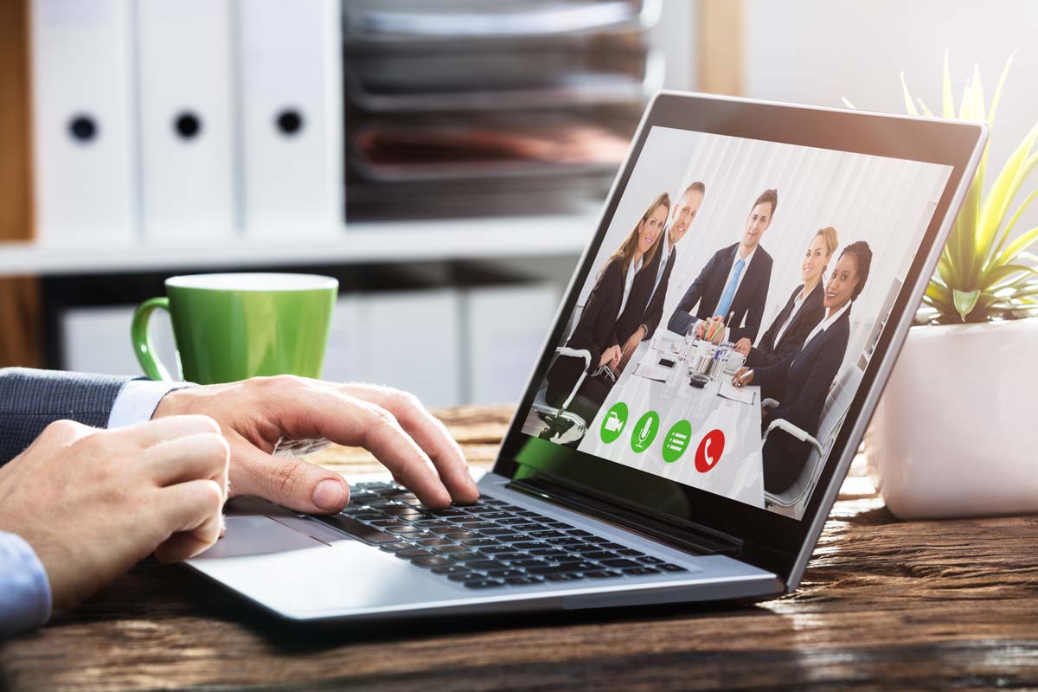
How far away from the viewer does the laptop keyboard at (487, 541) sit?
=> Roughly 84.9 centimeters.
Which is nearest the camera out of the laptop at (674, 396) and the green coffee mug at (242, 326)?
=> The laptop.
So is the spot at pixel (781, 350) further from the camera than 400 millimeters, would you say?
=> Yes.
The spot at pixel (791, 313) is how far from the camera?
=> Roughly 87.9 centimeters.
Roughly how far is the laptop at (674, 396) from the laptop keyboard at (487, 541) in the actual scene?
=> Roughly 13.1 centimeters.
